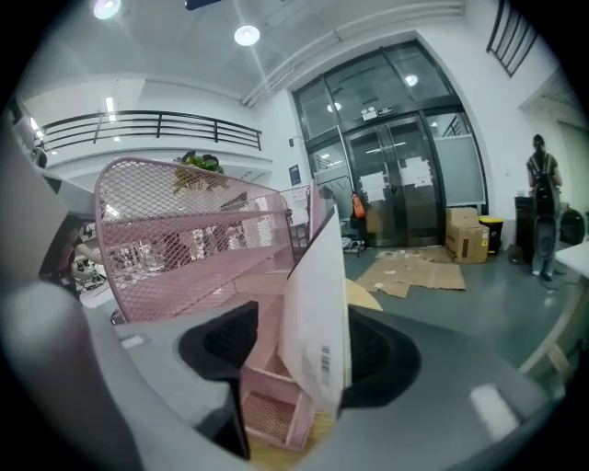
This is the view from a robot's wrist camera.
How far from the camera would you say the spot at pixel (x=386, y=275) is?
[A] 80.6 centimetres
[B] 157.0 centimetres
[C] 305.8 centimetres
B

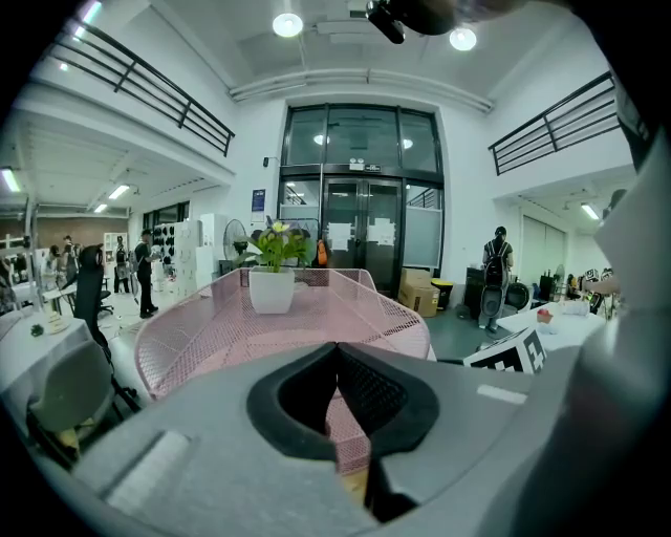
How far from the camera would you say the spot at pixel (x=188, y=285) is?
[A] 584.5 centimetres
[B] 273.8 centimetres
B

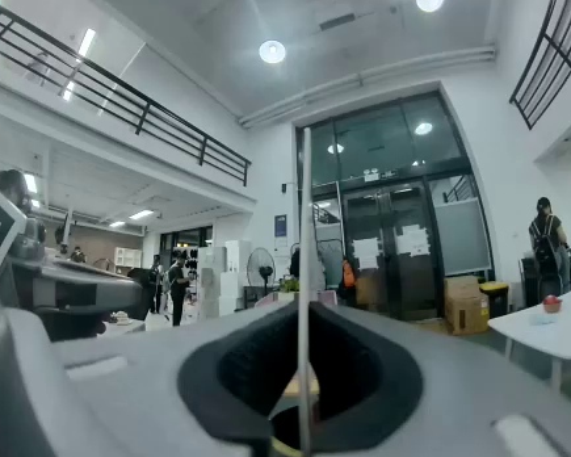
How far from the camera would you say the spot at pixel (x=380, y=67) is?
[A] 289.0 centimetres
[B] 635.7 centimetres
A

